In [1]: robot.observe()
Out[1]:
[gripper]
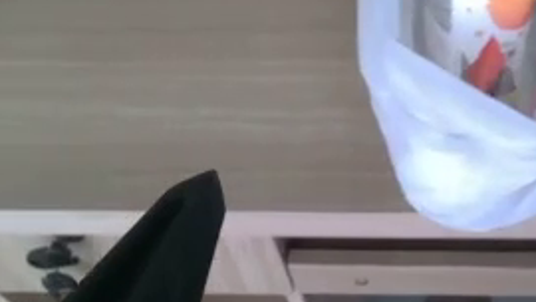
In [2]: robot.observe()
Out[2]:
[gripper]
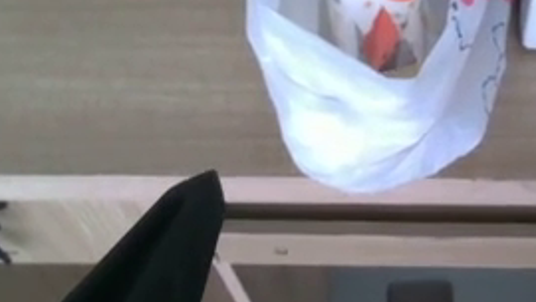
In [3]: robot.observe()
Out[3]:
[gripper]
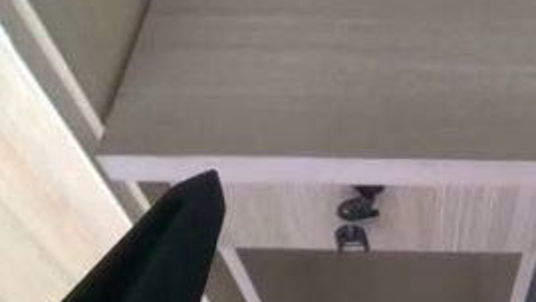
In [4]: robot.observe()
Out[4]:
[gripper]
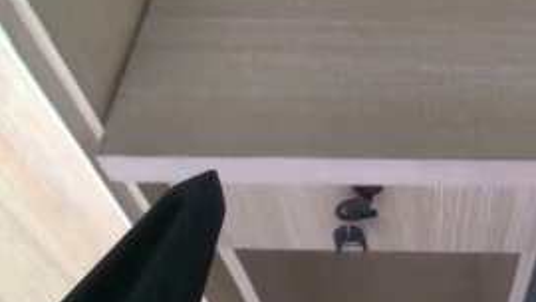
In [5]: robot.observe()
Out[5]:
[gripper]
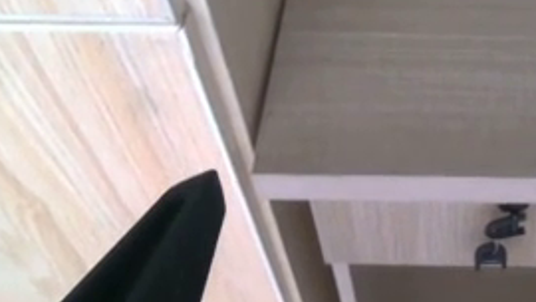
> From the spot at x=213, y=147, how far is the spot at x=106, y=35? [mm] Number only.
97
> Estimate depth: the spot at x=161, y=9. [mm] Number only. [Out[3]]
545
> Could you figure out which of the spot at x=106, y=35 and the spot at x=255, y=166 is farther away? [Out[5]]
spot at x=255, y=166
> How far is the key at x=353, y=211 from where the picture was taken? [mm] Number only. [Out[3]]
460
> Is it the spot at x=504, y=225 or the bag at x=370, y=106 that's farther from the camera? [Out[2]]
spot at x=504, y=225
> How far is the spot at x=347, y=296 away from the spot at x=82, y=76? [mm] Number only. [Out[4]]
642
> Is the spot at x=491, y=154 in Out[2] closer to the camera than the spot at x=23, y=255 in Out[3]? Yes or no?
yes
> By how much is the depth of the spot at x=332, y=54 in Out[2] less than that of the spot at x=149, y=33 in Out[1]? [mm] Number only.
205
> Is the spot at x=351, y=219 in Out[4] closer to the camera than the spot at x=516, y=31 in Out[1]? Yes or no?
no
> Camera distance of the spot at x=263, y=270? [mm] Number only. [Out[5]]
563
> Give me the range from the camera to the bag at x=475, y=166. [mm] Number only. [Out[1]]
321
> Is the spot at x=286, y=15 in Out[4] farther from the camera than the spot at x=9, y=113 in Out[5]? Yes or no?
yes
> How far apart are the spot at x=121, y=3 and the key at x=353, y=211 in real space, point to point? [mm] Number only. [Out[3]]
224
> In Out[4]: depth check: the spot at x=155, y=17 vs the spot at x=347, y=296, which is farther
spot at x=347, y=296
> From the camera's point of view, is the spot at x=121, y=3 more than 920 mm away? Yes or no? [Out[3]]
no
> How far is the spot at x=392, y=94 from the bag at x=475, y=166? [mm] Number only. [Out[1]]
57
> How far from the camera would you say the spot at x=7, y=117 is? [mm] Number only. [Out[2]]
510
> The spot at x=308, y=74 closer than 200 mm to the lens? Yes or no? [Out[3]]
no
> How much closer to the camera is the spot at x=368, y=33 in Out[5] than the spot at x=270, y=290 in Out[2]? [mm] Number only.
244
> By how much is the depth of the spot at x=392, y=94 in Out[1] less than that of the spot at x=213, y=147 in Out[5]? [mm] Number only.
96
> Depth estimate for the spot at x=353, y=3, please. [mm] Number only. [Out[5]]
523
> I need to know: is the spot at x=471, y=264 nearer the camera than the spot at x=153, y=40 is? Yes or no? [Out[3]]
no
